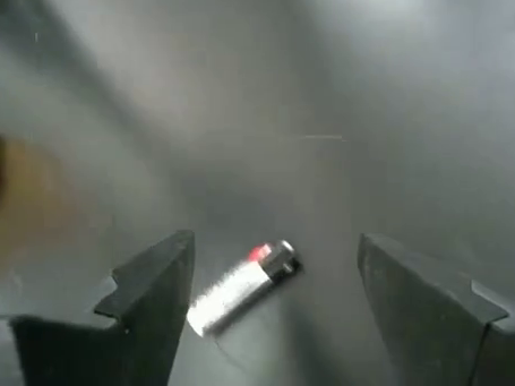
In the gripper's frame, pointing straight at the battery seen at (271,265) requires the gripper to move down.
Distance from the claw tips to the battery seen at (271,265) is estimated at 43 mm.
